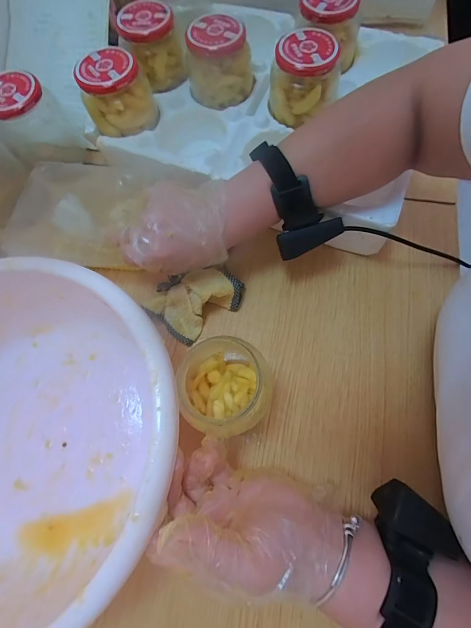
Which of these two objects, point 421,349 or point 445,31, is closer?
point 421,349

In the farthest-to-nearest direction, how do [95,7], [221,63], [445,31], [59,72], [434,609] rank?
[445,31]
[59,72]
[95,7]
[221,63]
[434,609]

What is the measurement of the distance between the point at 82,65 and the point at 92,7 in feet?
0.561

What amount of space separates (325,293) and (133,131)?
32.0cm

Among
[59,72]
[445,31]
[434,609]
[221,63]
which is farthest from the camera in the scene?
[445,31]

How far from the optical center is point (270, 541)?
23.0 centimetres

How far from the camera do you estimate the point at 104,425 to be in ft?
1.238

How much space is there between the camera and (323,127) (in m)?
0.298

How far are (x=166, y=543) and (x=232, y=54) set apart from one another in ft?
1.565

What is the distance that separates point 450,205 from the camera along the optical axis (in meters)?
0.424

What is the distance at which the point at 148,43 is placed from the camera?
0.402 m

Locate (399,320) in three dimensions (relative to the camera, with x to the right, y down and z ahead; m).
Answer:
(0.195, 0.006, 0.383)

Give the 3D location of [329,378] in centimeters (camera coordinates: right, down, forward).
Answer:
(10.8, 7.1, 37.5)

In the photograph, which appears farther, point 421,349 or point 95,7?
point 95,7

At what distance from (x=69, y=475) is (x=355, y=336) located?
34.4 centimetres

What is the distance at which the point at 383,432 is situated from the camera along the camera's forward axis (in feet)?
1.148

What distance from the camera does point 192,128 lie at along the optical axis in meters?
0.419

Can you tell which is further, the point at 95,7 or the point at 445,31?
the point at 445,31

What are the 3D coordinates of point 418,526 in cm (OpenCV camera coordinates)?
(15.1, 17.1, 27.5)

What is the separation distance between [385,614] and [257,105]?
52.2 centimetres

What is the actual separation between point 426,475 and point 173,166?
43.3cm

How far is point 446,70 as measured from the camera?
0.245 metres

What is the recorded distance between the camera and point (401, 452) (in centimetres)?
34.1
